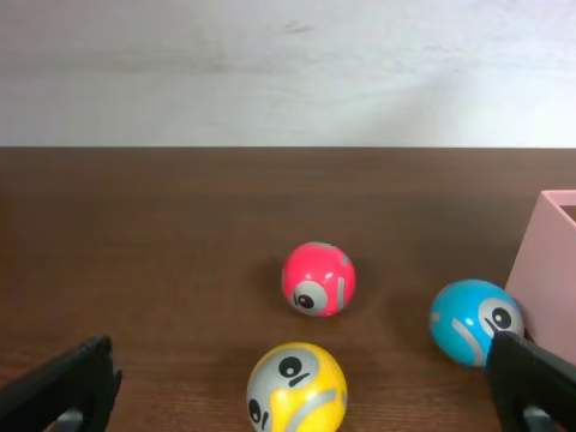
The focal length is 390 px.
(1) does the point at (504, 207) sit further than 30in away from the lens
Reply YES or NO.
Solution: NO
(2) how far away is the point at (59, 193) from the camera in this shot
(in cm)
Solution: Estimated at 51.6cm.
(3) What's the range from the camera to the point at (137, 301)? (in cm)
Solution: Looks like 34.2cm.
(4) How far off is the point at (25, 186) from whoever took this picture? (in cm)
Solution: Roughly 53.9cm.
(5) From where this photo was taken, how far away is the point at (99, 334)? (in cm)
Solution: About 31.4cm from the camera.
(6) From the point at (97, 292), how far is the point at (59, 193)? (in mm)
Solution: Best guess: 225mm.
